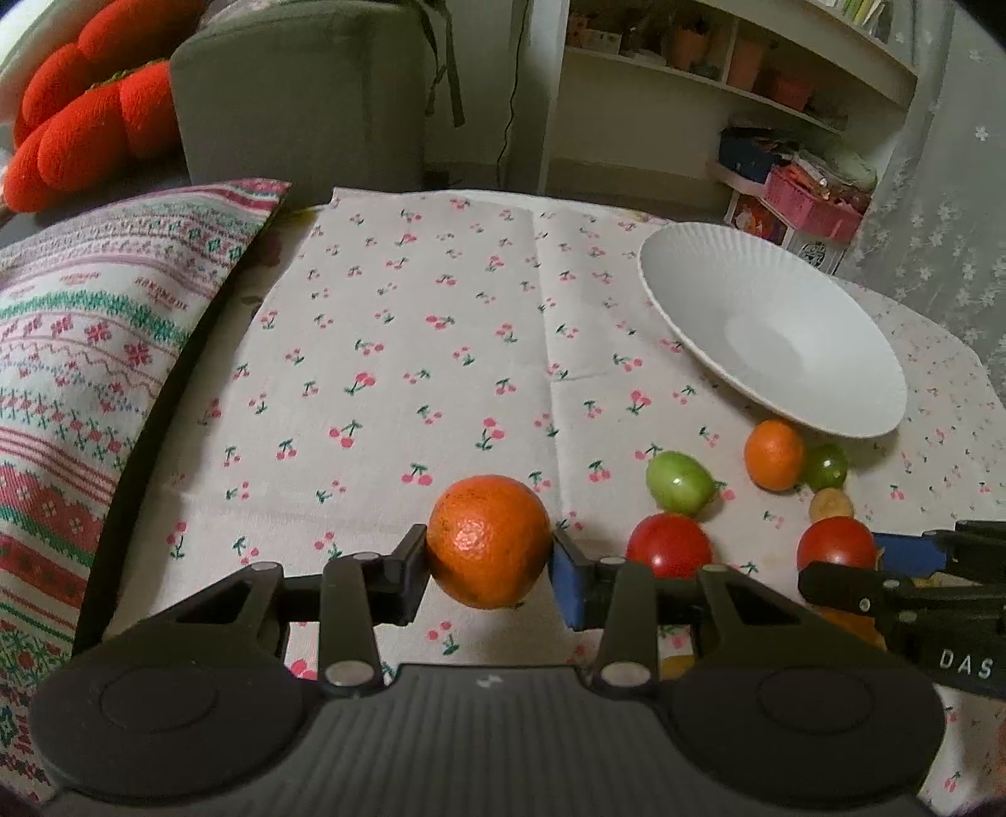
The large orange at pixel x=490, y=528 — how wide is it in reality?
About 35 millimetres.
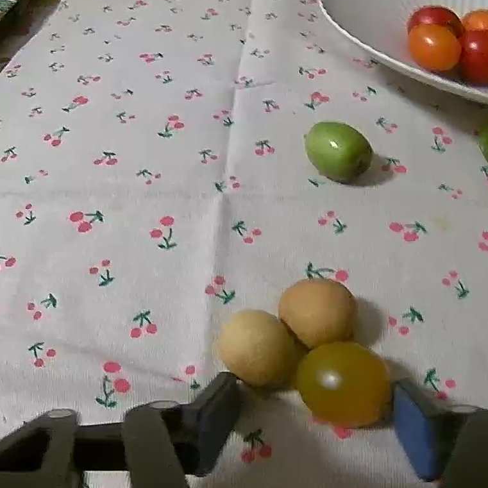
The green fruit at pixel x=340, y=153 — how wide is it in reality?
About 27 millimetres.
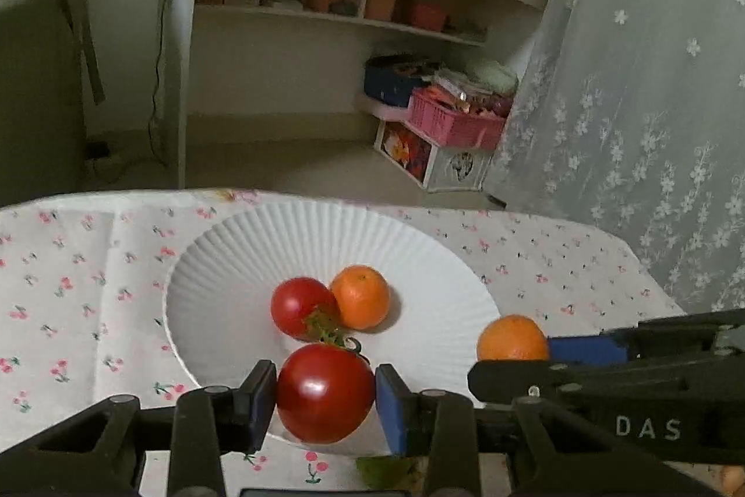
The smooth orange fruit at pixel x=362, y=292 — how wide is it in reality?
About 35 millimetres.
